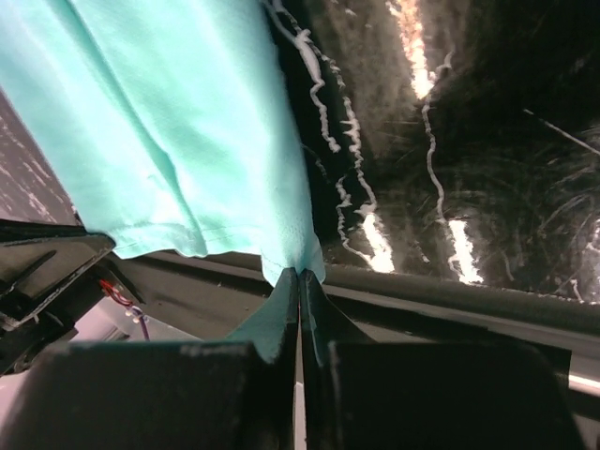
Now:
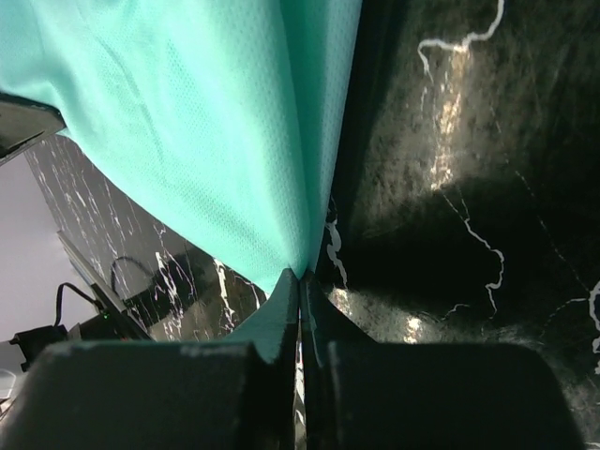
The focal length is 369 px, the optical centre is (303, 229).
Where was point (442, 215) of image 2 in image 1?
moved
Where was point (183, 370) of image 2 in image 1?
on the gripper
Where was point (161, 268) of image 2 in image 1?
out of view
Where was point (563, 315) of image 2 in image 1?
moved
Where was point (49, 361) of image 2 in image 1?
on the gripper
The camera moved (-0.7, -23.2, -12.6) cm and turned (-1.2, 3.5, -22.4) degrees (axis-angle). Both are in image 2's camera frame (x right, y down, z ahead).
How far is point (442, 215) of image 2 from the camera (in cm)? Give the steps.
Match in image 1: it moved, so can't triangulate
Estimated depth: about 9.8 cm
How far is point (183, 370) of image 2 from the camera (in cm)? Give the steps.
Match in image 1: it moves with the camera, so can't triangulate
Estimated depth: about 3.2 cm
